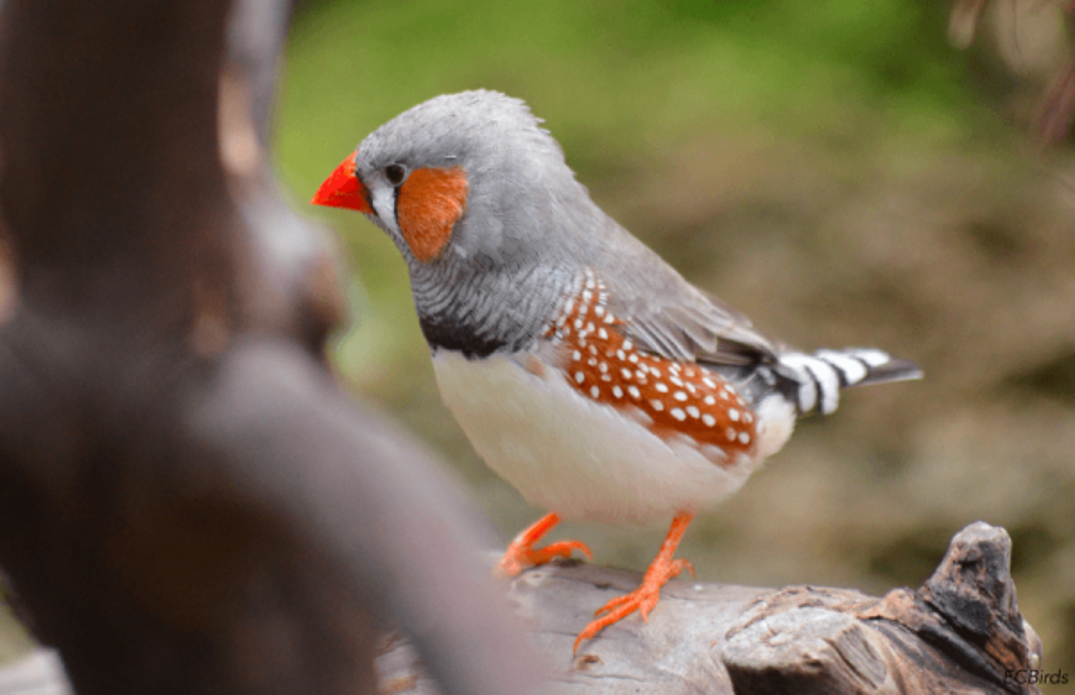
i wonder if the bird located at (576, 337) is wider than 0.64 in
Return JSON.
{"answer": true}
